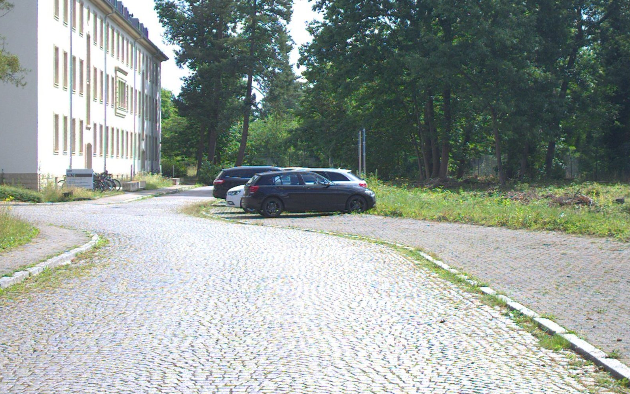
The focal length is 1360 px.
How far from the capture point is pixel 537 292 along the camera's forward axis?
17369mm

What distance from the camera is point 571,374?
10899 mm

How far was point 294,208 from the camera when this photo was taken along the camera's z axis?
42.4 meters

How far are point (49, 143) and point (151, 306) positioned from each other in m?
52.9

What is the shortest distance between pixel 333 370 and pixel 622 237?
19.9 metres

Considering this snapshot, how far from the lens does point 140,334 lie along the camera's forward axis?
41.2 feet

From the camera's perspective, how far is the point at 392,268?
70.3ft

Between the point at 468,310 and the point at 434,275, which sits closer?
the point at 468,310

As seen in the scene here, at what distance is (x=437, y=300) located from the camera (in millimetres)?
16549

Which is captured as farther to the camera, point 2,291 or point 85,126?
point 85,126

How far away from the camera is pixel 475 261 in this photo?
2325cm

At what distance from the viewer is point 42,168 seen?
66.4 m

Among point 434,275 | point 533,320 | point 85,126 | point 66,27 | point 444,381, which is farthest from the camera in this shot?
point 85,126

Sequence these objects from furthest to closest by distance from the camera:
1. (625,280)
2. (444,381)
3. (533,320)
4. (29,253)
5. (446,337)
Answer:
(29,253) → (625,280) → (533,320) → (446,337) → (444,381)

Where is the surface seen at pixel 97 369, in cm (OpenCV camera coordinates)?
(-165, 130, 1030)

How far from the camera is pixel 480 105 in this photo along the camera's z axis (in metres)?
77.1

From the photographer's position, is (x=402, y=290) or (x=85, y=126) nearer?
(x=402, y=290)

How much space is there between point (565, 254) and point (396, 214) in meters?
17.5

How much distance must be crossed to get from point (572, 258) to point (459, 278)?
4781 mm

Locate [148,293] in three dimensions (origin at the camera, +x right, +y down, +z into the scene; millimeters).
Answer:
(-2035, 1166, 16579)

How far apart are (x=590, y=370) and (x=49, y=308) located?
6.58 m

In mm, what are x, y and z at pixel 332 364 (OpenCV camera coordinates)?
(139, 1306, 10690)

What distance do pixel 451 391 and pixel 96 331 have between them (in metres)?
4.30
